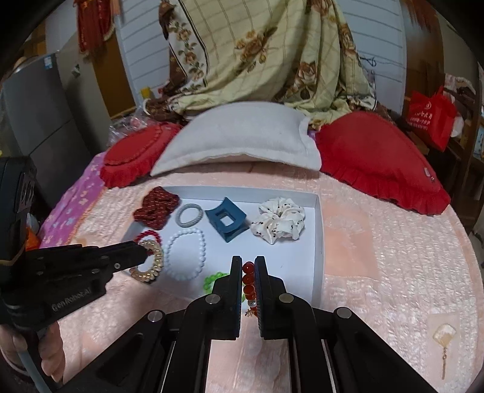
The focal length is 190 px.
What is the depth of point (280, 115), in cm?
40.7
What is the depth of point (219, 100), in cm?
71.2
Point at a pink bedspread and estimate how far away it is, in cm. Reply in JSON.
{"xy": [370, 242], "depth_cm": 25.6}
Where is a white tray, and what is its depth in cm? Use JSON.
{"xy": [296, 261], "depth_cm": 26.0}
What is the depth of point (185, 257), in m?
0.290
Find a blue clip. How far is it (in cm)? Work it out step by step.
Location: (226, 209)
Edges: (214, 228), (241, 210)
Size in the image = sqrt((241 - 214)^2 + (228 - 210)^2) = 32 px
True size: about 5.2 cm
Depth = focal length * true size / size in the image = 190 * 5.2 / 32 = 30.9 cm
